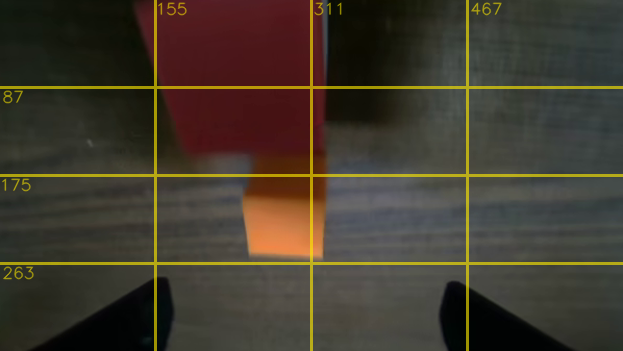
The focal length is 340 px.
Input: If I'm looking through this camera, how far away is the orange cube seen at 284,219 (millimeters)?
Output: about 100mm
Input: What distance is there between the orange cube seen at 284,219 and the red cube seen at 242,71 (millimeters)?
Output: about 58mm
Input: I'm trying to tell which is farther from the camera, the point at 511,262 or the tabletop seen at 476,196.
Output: the point at 511,262
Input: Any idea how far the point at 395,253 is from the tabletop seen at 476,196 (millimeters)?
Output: about 42mm
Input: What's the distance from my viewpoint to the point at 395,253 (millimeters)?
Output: about 149mm
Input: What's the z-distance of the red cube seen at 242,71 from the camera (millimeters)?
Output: about 50mm
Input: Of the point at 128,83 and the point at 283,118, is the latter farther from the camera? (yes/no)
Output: no
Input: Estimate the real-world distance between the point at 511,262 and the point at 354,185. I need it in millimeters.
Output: about 82mm
